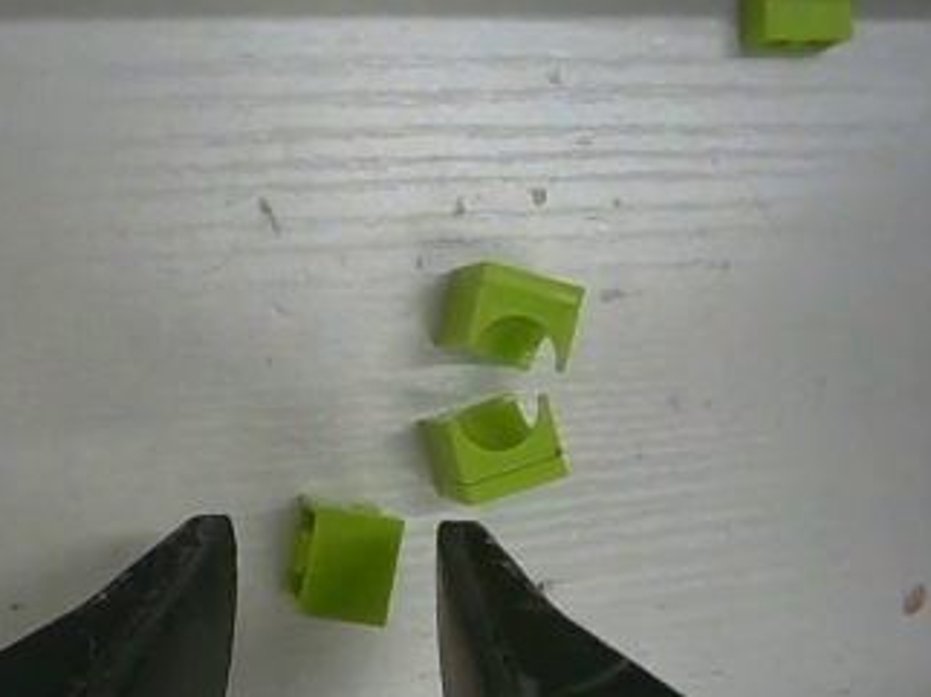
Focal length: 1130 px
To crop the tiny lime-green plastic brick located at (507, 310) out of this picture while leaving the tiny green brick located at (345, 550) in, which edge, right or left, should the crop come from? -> Right.
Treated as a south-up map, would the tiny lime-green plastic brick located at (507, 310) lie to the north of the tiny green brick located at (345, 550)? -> No.
